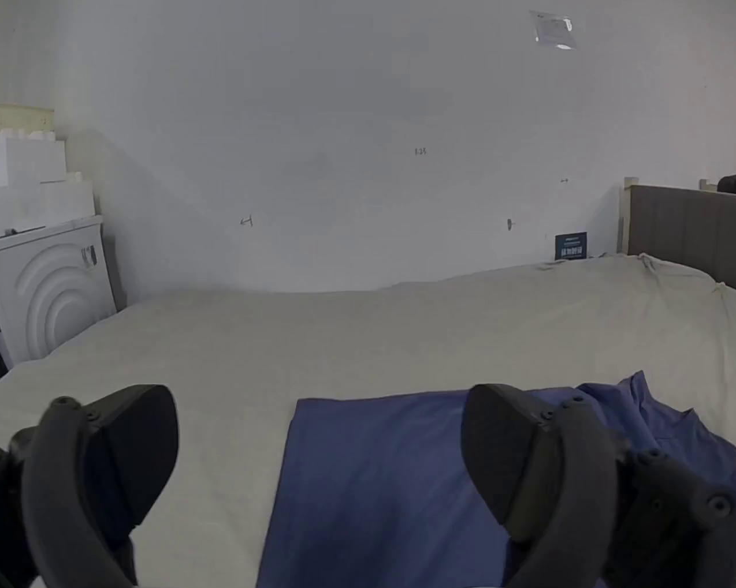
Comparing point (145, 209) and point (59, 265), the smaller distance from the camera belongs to point (59, 265).
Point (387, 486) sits 376 mm from the camera.
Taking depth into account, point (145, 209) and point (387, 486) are 1260 mm apart.
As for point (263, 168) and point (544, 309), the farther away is point (263, 168).
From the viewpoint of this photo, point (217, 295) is 1097 mm away.
